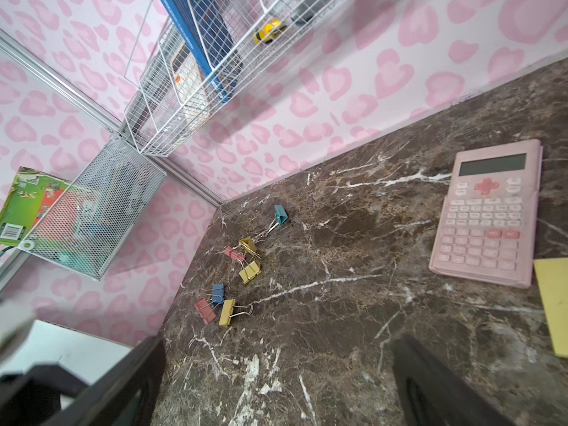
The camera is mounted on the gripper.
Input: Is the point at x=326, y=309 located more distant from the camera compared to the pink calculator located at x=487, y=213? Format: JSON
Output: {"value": true}
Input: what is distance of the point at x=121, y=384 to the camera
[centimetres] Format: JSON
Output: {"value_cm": 6.8}
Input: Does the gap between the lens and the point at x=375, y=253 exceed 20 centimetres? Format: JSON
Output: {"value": true}
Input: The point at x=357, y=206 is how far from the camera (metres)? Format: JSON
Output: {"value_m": 0.430}
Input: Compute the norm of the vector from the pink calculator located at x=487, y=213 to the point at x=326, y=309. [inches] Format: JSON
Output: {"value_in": 9.0}
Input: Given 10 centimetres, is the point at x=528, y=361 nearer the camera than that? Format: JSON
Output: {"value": false}
